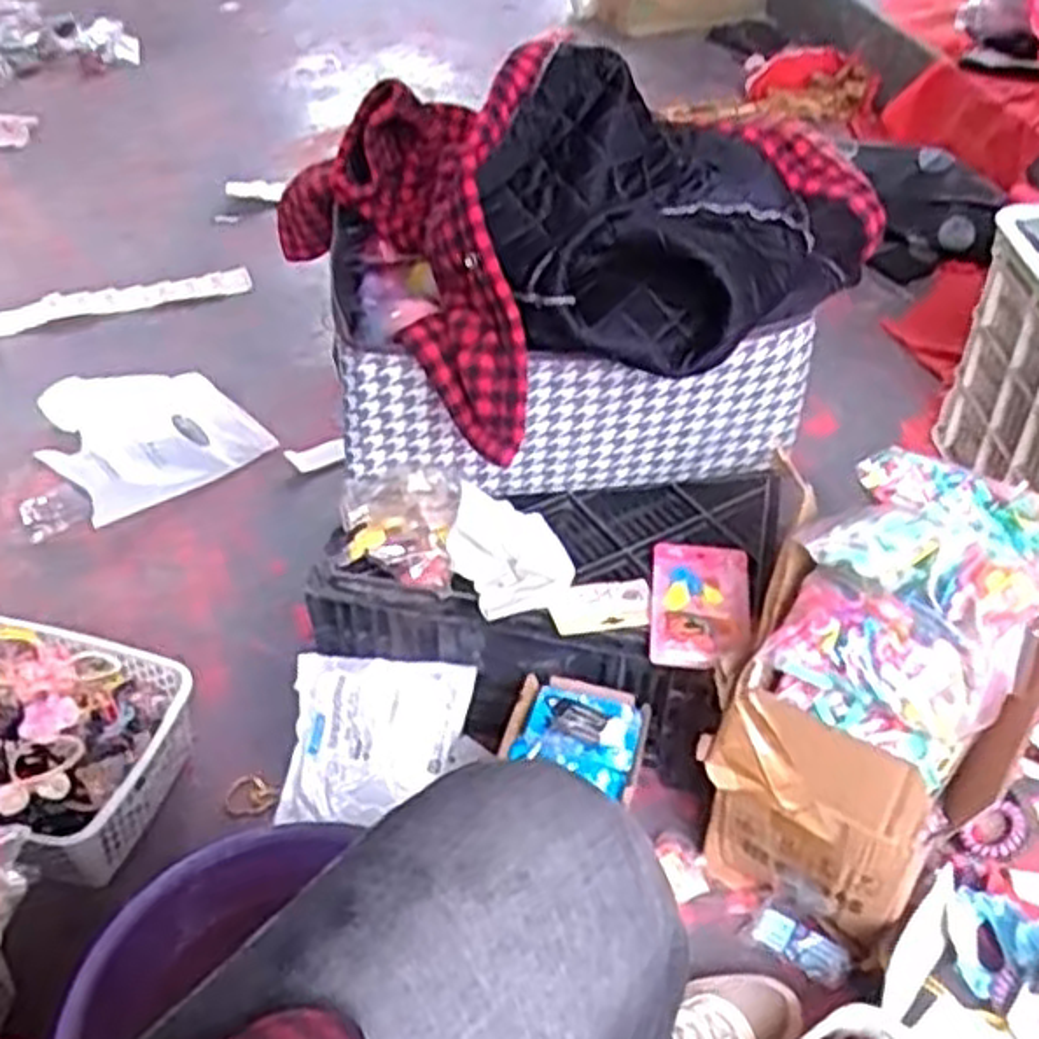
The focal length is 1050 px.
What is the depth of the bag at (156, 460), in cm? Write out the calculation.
Opposite edges: (38, 398), (278, 444)
Physical size ≈ 30.2 cm
Size in the image = √((278 − 38)² + (444 − 398)²) = 244 px
Distance from the camera = focal length × physical size / size in the image = 1050 × 30.2 / 244 = 130.0 cm
